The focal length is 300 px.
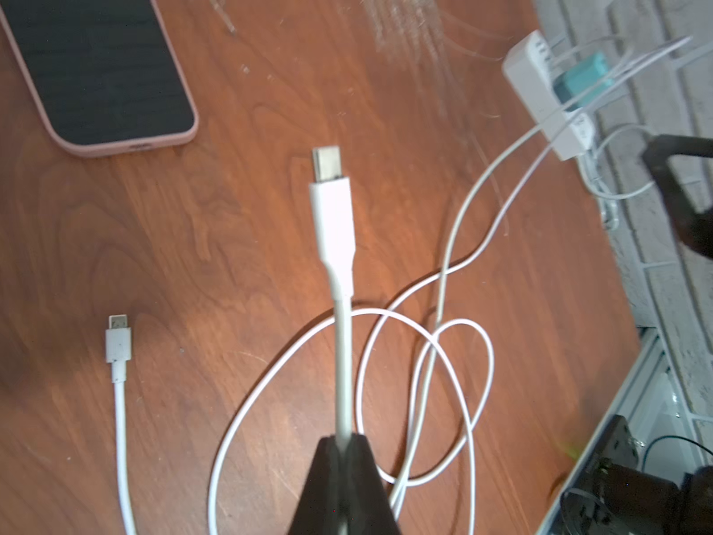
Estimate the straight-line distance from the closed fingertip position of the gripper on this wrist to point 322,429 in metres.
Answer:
0.130

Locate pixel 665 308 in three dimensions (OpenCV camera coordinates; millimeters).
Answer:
(520, 65, 522)

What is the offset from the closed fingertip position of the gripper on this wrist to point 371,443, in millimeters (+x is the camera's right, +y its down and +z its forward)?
(15, 75, 134)

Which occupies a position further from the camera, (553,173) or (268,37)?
(553,173)

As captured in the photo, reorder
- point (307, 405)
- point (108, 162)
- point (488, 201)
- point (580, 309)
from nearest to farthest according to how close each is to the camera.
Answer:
point (108, 162) → point (307, 405) → point (488, 201) → point (580, 309)

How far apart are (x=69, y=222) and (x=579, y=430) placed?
529 mm

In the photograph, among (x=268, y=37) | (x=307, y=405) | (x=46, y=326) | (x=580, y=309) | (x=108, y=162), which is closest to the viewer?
(x=46, y=326)

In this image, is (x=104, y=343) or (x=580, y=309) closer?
(x=104, y=343)

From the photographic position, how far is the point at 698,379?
0.528m

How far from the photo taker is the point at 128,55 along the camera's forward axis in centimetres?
17.4

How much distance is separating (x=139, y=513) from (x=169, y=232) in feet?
0.469

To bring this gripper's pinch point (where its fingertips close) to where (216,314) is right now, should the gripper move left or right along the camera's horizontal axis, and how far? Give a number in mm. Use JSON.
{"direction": "left", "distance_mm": 84}

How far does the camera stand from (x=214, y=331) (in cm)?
18.1

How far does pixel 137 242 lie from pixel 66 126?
66 millimetres

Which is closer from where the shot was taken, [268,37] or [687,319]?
[268,37]

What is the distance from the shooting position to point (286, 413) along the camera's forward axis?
7.78 inches

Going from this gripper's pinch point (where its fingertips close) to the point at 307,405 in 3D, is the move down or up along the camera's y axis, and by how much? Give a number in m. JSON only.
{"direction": "down", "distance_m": 0.038}

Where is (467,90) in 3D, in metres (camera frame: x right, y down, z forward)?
(0.125, -0.188, 0.348)

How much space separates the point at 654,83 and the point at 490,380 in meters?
0.499

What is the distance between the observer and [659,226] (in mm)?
489

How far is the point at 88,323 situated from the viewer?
151mm

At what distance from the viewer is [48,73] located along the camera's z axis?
15.4cm

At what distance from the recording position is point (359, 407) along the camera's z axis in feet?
0.741

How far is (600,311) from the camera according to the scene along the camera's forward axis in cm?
44.9

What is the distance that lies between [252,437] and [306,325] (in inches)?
2.89

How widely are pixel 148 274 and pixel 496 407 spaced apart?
32.1cm

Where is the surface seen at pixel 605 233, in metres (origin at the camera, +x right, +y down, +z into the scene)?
(0.395, -0.050, 0.492)
